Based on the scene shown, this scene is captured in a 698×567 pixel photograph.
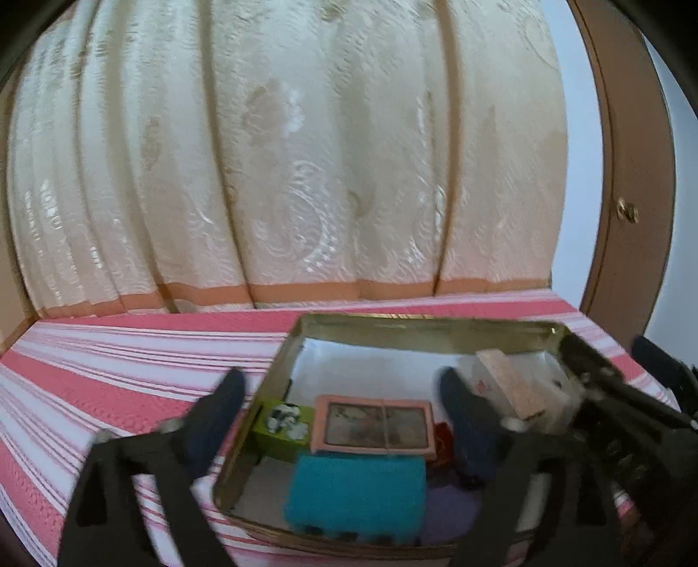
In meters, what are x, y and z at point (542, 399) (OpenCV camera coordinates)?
(0.144, 0.072, 0.140)

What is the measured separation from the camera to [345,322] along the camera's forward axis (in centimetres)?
25.9

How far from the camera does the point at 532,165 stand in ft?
0.93

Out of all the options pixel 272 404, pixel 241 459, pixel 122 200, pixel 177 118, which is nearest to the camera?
pixel 241 459

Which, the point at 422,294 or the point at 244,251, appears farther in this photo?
the point at 422,294

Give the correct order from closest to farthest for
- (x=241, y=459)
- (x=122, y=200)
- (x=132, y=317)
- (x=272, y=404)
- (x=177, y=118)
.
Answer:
(x=241, y=459) → (x=272, y=404) → (x=177, y=118) → (x=122, y=200) → (x=132, y=317)

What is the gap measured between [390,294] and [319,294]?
0.10 meters

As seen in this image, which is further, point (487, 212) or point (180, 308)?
point (180, 308)

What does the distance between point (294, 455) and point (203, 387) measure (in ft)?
0.44

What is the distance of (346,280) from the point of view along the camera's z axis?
14.59 inches

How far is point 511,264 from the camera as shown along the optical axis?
37.6 cm

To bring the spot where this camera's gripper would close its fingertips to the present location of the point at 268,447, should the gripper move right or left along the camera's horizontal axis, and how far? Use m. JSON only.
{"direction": "left", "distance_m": 0.049}

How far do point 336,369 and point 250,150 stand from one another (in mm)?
272

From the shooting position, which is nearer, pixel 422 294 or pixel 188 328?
pixel 188 328

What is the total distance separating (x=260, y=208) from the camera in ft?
1.03

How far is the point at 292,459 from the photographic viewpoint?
156 millimetres

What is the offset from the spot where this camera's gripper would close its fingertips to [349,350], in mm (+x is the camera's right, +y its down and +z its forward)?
(8, 17, 133)

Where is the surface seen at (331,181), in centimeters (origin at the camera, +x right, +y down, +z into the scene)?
(-1.2, -13.9, 29.6)

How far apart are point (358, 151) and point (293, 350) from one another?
0.808 feet

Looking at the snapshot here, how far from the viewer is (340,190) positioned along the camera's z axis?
304mm

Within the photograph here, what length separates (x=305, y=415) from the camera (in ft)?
0.54

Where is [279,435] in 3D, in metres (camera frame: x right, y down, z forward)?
(-0.039, 0.086, 0.149)

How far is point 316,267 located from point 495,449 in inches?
12.53

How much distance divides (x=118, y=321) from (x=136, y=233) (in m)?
0.16

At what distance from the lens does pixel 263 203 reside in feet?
1.02

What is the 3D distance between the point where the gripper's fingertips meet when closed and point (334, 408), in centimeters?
3.8

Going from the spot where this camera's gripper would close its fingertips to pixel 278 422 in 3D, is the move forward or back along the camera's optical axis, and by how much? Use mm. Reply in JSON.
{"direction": "forward", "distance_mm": 27}
